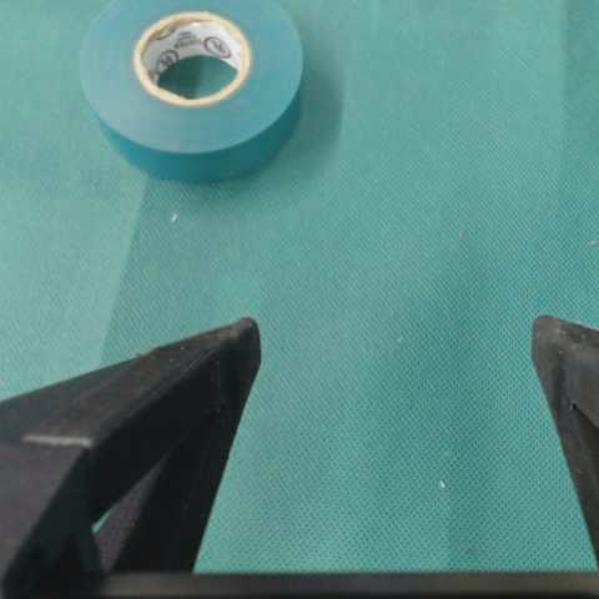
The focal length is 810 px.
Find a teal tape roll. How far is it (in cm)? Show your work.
Location: (212, 137)
Edges: (84, 90), (298, 90)
Size in the image = 298 - 84 = 214 px
True size ~ 6.8 cm
Depth = focal length * true size / size in the image = 810 * 6.8 / 214 = 25.7 cm
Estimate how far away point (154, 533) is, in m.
0.119
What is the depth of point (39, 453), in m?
0.087
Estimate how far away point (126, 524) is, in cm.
12.1
